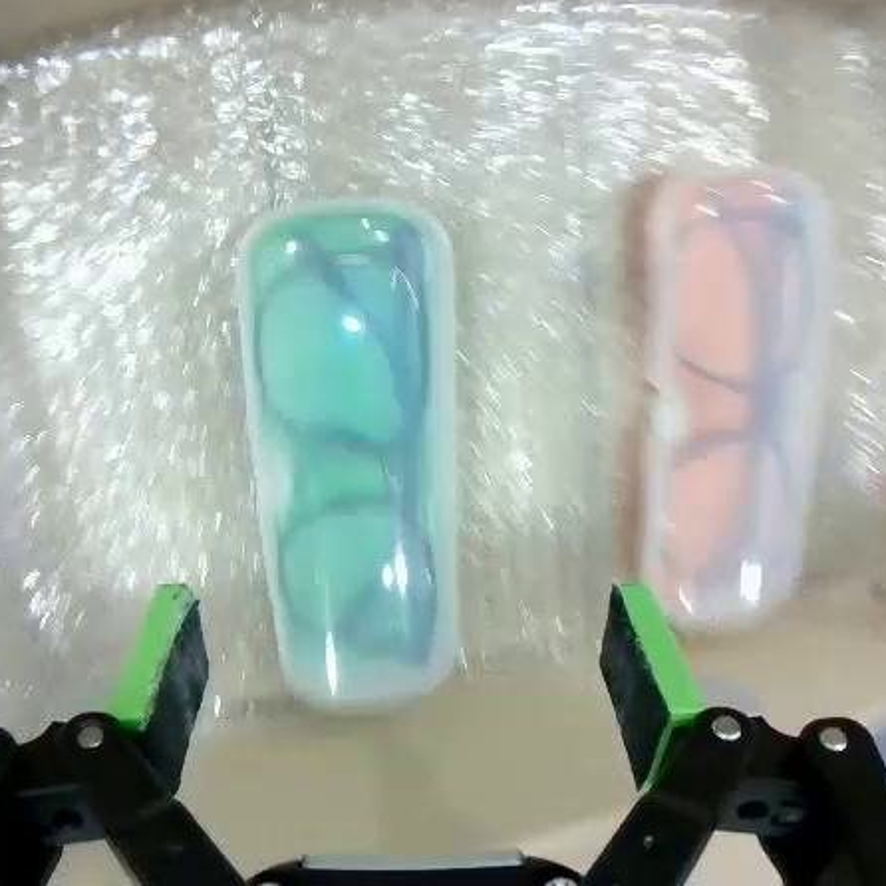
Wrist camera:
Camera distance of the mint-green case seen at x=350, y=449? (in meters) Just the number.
0.201

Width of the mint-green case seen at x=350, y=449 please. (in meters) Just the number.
0.063

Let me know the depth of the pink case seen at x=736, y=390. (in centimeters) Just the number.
21.8

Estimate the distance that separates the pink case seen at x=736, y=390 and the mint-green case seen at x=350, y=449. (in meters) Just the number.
0.122

